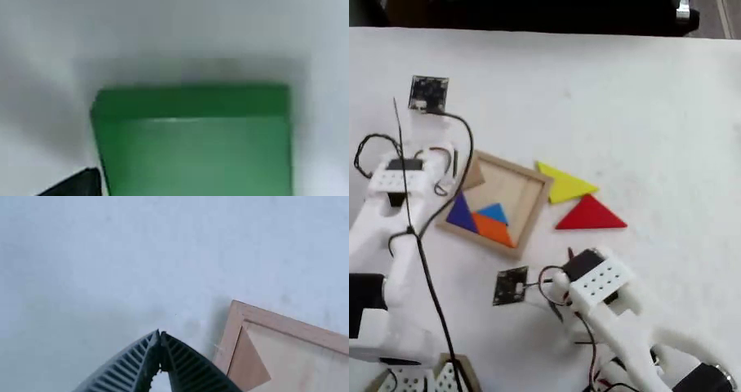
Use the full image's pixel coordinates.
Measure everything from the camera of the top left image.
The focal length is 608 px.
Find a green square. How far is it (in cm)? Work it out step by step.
Pixel: (198, 168)
Endpoints: (103, 169), (293, 169)
Size in the image = 293 − 103 = 190 px
Actual size ≈ 3.5 cm
Distance = focal length × actual size / size in the image = 608 × 3.5 / 190 = 11.2 cm
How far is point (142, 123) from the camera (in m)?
0.110
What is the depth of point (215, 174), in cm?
11.3
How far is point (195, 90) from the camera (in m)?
0.112
